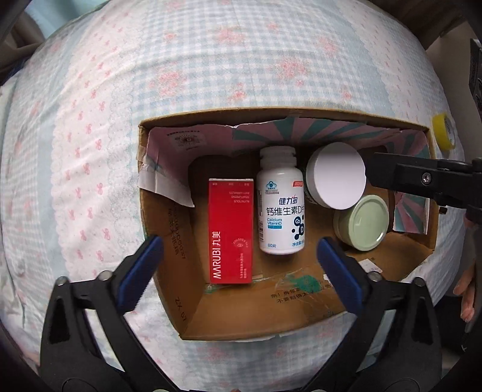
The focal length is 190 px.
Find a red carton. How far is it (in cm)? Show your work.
Pixel: (230, 206)
Edge pixels: (208, 231), (252, 231)
Size in pixels = 252 - 208 = 44 px
Actual size: about 3.9 cm
Depth = focal length * actual size / size in pixels = 190 * 3.9 / 44 = 16.8 cm
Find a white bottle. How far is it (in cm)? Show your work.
Pixel: (278, 180)
Edge pixels: (278, 146), (282, 254)
Size in pixels = sqrt((282 - 278)^2 + (254 - 146)^2) = 108 px
Actual size: about 10.3 cm
Depth = focal length * actual size / size in pixels = 190 * 10.3 / 108 = 18.1 cm
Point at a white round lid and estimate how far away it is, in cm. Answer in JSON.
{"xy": [335, 169], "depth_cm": 16.4}
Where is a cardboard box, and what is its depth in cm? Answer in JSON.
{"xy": [288, 295], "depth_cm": 15.1}
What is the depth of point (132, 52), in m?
0.200
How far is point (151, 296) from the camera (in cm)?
19.0
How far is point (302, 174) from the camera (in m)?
0.173
